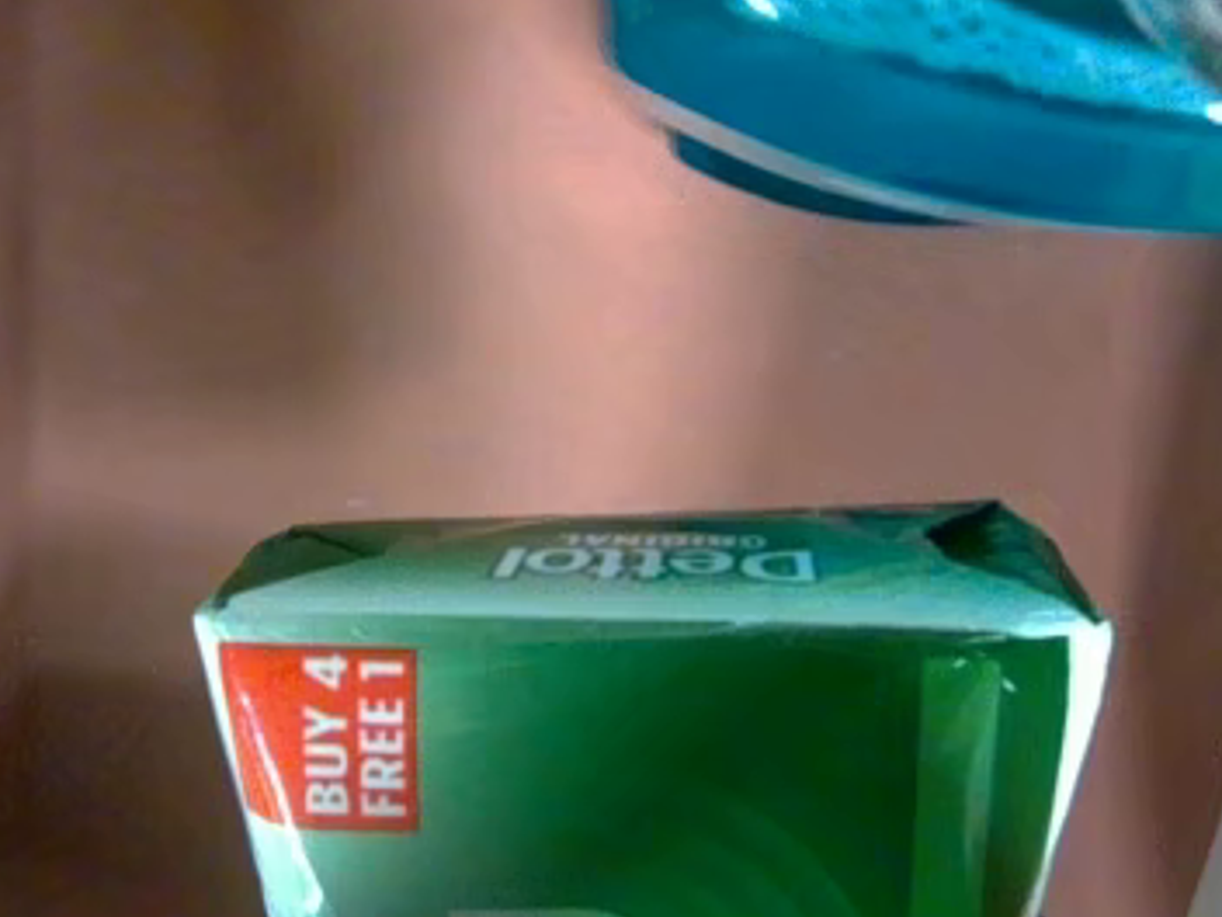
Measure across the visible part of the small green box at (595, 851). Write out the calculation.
Real span ≈ 4.7 cm
Endpoints: (258, 862), (1053, 837)
Span in pixels = √((1053 − 258)² + (862 − 837)²) = 795 px
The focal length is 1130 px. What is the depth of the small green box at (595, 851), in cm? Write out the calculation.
Depth = focal length × real span / span in pixels = 1130 × 4.7 / 795 = 6.7 cm
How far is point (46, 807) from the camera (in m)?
0.238
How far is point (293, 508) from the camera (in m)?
0.215
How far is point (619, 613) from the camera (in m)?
0.063
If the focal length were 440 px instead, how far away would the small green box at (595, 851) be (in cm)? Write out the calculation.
Depth = focal length × real span / span in pixels = 440 × 4.7 / 795 = 2.6 cm
